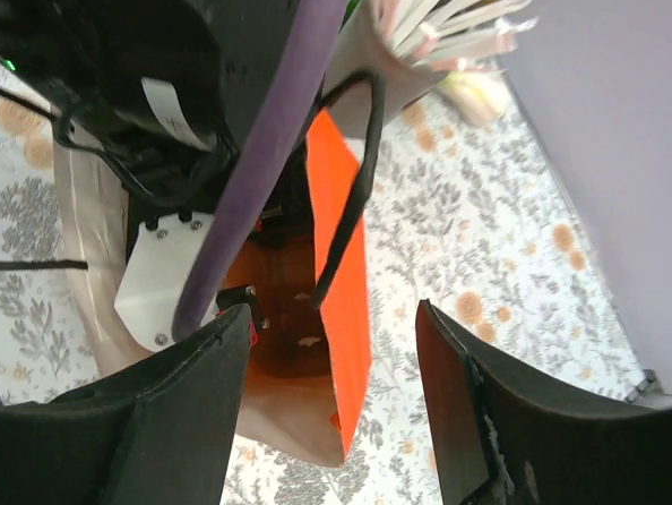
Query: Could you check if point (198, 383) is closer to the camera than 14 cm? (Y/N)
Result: Y.
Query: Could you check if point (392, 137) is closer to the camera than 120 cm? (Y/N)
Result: Y.
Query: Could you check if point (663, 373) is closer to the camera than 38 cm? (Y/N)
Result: N.
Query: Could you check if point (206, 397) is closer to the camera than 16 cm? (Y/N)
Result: Y.
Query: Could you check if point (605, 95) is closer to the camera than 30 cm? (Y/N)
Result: N.
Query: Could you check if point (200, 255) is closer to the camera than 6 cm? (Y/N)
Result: N.
